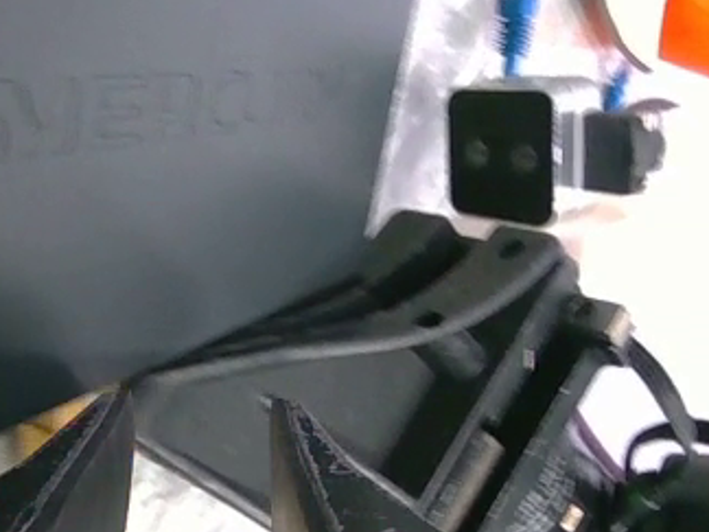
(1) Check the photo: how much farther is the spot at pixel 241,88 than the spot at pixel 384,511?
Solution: 69 mm
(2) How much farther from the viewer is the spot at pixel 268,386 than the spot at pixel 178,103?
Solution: 41 mm
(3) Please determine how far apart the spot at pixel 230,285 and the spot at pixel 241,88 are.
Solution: 43 mm
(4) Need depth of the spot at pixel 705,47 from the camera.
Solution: 584 mm
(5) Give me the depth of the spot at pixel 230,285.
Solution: 182 mm
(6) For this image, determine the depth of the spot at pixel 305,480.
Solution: 102 mm
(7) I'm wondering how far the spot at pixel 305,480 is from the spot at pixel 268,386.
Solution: 86 mm
